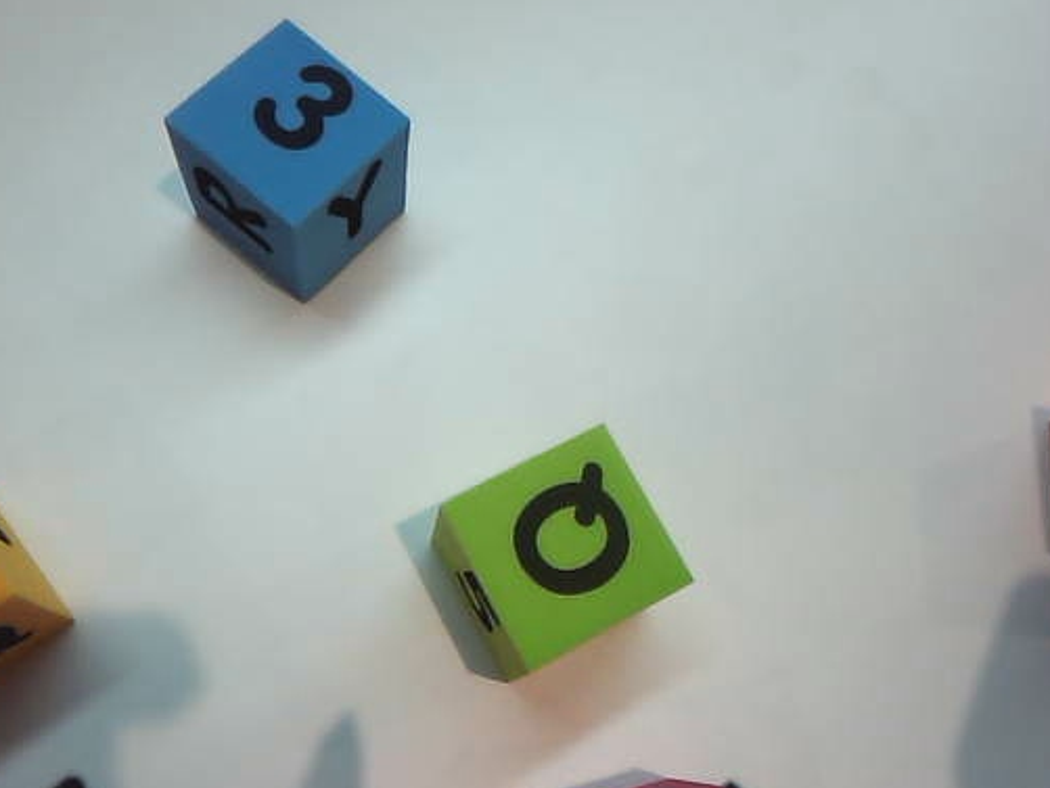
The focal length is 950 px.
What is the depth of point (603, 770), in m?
0.284
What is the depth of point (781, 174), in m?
0.352
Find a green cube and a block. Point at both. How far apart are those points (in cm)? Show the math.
Green cube: at (555, 548), depth ≈ 25.0 cm
Block: at (291, 151), depth ≈ 27.5 cm
Difference in the image plane ≈ 13.5 cm
Depth difference = 27.5 − 25.0 = 2.5 cm
Straight-line distance = √(difference in the image plane² + depth difference²) = √(13.5² + 2.5²) = 13.7 cm
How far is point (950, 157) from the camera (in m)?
0.364
